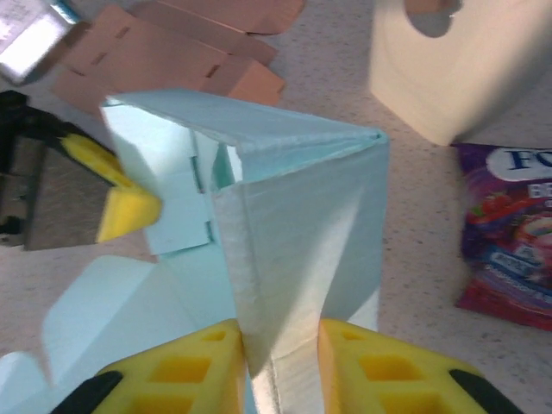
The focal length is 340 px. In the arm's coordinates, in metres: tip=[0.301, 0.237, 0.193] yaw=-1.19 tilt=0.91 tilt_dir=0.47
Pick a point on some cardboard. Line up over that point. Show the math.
Cardboard: pixel (127, 53)
Where the gripper would land: (282, 335)
Gap right in the image ≈ -0.202 m
Gap up in the image ≈ 0.337 m
Image right, in the arm's axes = (cos(yaw), sin(yaw)) = (cos(-1.19), sin(-1.19)) = (0.372, -0.928)
Image up, in the arm's axes = (-sin(yaw), cos(yaw)) = (0.928, 0.372)
Move = gap right * image right + gap up * image up = -0.202 * (0.372, -0.928) + 0.337 * (0.928, 0.372) = (0.238, 0.313) m
New position = tip + move = (0.301, 0.237) + (0.238, 0.313) = (0.539, 0.550) m
Distance to move = sqrt(0.238^2 + 0.313^2) = 0.393 m
Lined up before the move (within 0.02 m)? 0.393 >= 0.02, so no
